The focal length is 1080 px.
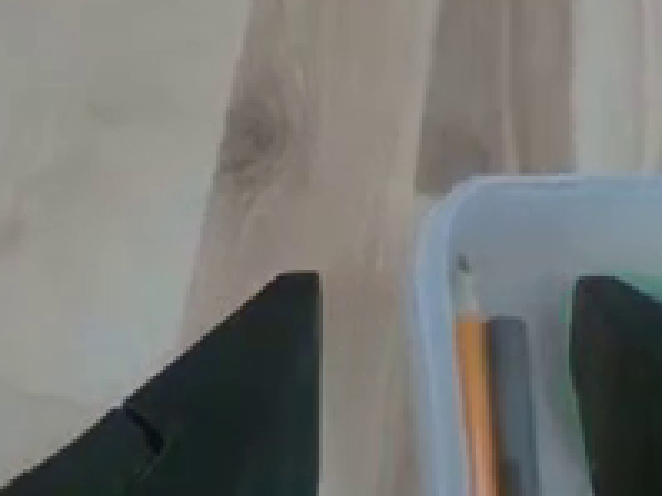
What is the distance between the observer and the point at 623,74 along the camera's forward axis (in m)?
0.263

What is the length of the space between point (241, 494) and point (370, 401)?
158 millimetres

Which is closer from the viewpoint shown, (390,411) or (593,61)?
(390,411)

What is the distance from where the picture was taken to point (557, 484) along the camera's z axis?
0.226 m

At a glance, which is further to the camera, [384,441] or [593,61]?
[593,61]

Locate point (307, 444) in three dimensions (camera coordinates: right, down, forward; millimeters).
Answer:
(-2, 16, 94)

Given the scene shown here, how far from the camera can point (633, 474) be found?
0.295 ft

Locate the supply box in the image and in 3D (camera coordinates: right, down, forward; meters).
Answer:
(613,228), at (0.059, -0.004, 0.223)

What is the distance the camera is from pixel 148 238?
22.1cm

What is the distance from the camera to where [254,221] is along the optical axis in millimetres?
228

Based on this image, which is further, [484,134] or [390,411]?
[484,134]

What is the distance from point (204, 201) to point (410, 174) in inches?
1.84

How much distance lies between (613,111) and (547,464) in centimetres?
8.7

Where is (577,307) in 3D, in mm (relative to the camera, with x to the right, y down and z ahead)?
(24, 6, 104)

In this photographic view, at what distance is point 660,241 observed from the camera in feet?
0.752

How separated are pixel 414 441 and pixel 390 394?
0.41 inches

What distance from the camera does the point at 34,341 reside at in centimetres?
21.1

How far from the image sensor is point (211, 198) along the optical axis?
227 millimetres
